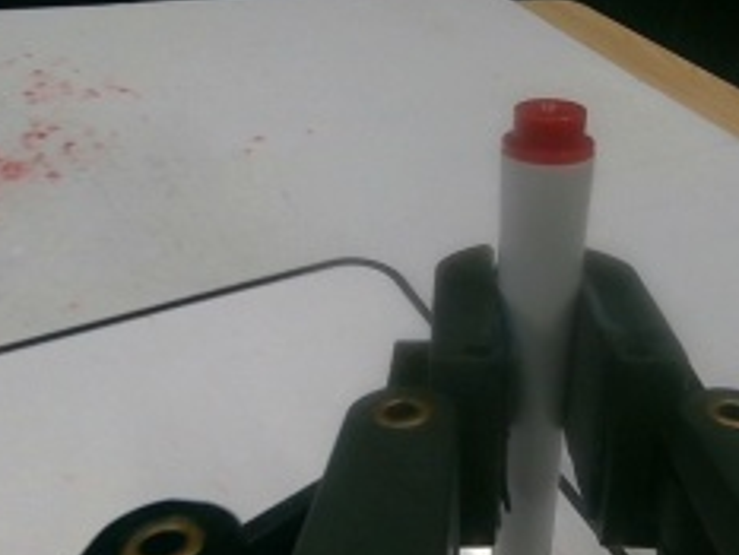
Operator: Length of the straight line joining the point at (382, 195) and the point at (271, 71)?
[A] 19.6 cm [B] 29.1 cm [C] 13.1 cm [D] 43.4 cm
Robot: C
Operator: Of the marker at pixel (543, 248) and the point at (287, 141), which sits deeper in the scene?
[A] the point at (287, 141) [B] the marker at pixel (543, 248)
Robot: A
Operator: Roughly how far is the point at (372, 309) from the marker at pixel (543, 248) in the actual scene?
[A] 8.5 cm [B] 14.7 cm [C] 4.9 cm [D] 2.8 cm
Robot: B
